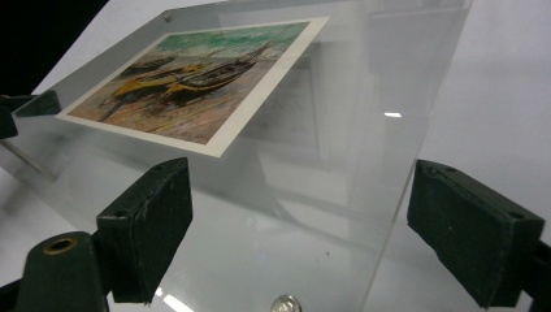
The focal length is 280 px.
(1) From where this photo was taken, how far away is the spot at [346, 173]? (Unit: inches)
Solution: From the viewpoint of this photo, the spot at [346, 173] is 5.9in away.
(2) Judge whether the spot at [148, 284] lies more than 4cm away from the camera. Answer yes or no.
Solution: yes
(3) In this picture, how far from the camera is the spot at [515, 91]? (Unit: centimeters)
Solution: The spot at [515, 91] lies at roughly 13.4cm from the camera.
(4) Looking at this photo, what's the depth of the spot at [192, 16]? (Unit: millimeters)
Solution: The camera sees the spot at [192, 16] at a depth of 330mm.
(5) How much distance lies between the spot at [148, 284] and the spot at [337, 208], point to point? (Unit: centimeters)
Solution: The spot at [148, 284] and the spot at [337, 208] are 9.7cm apart.
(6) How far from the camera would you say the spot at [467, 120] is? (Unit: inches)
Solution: The z-distance from the camera to the spot at [467, 120] is 5.4in.
